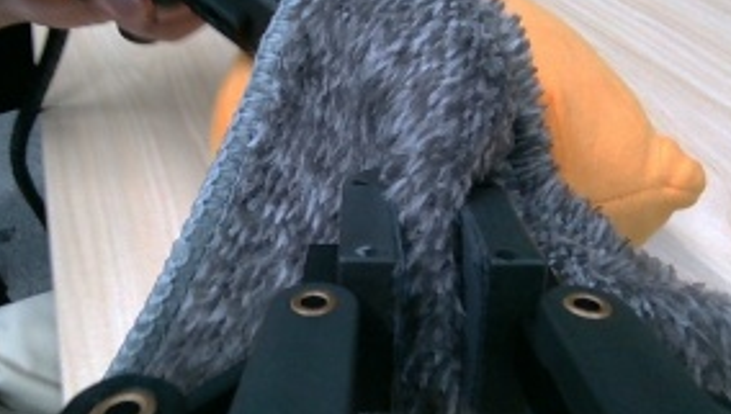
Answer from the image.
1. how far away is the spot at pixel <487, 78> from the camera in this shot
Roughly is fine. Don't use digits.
Nine centimetres
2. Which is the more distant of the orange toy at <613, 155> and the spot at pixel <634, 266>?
The orange toy at <613, 155>
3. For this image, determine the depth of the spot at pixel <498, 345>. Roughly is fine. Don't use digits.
Eight centimetres
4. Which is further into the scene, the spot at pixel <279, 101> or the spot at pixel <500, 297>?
The spot at pixel <279, 101>
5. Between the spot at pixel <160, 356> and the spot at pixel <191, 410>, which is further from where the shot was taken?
The spot at pixel <160, 356>
